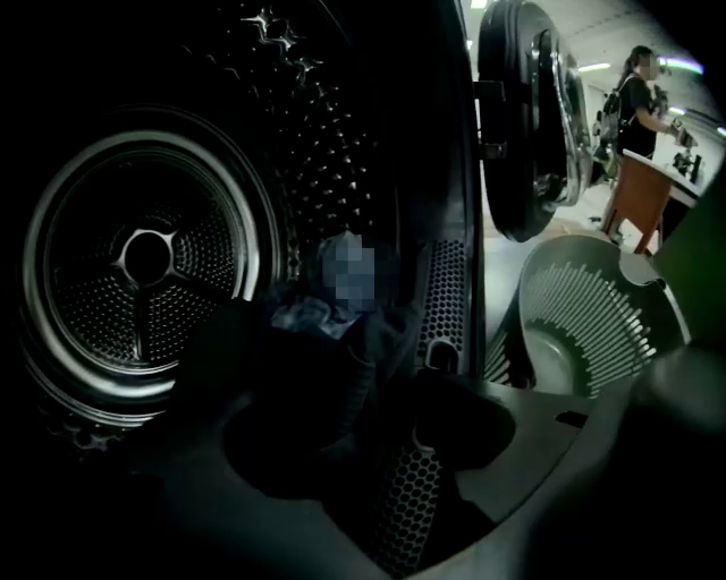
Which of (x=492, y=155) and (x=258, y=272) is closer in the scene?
(x=492, y=155)

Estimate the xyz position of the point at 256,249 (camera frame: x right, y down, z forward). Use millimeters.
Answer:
(-265, -96, 371)

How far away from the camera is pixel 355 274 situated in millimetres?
223

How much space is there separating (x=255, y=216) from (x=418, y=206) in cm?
37.6

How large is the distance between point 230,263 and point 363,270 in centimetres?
33.2

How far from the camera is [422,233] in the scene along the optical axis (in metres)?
0.19

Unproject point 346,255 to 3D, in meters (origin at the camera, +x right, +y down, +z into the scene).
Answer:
(-0.025, -0.044, 0.219)

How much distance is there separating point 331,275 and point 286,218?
0.877ft

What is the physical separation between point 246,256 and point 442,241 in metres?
0.42

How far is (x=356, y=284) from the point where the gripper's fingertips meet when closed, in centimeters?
13.1

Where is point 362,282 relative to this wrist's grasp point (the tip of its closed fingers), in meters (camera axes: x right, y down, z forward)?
(-0.013, -0.062, 0.115)

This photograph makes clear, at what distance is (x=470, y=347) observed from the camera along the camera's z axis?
0.399ft

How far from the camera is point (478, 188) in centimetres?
14.9

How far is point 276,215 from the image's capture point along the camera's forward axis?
0.39 meters

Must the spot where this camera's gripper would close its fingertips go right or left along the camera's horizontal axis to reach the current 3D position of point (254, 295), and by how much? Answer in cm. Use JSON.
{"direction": "left", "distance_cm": 27.9}

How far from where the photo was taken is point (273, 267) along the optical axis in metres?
0.41

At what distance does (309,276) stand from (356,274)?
61mm

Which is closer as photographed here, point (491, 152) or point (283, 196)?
point (491, 152)

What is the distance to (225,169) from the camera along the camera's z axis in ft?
0.86

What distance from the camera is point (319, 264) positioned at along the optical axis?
22.5cm

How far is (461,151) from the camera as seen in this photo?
0.13 m

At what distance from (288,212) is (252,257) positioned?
142 millimetres

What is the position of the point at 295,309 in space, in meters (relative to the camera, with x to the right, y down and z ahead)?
(-0.083, 0.024, 0.193)
